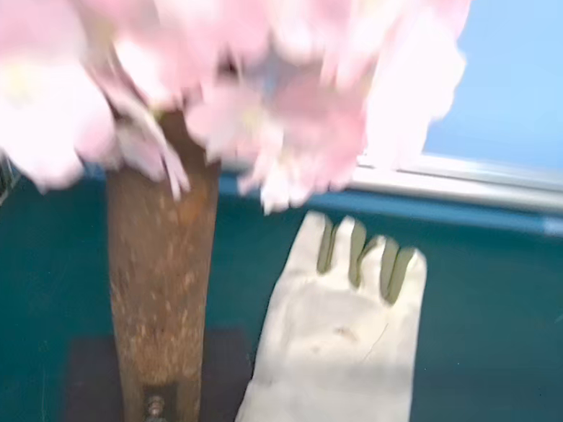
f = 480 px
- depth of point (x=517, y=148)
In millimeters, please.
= 537
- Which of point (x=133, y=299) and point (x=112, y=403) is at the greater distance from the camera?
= point (x=112, y=403)
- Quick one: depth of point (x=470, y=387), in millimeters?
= 374
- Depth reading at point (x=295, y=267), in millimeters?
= 421
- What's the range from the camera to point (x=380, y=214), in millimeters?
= 502
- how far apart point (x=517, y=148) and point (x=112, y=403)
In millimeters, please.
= 469
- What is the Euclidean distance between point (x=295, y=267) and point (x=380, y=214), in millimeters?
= 128
